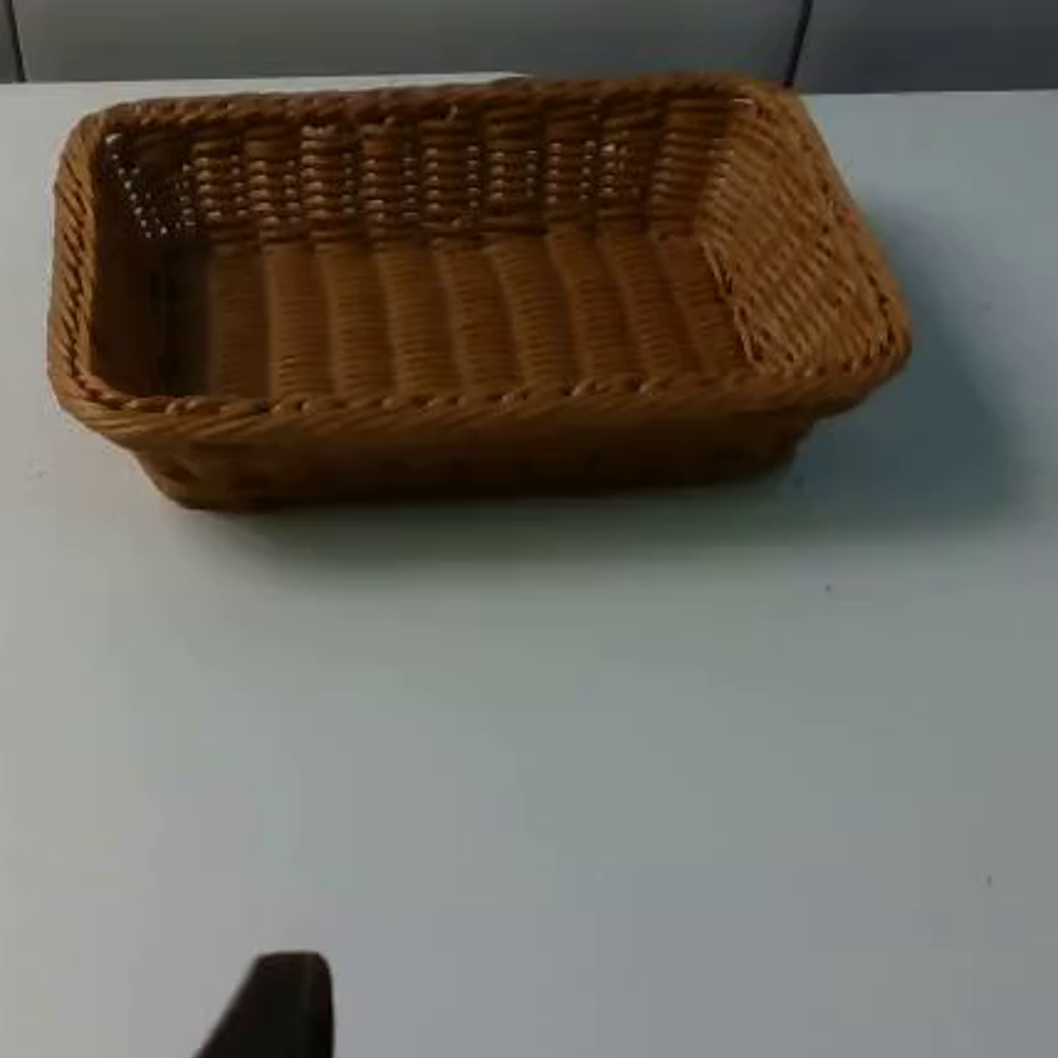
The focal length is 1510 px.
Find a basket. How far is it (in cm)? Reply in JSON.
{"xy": [473, 287], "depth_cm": 63.6}
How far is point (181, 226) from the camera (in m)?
0.64
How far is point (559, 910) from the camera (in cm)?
44.8
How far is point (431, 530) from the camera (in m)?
0.55
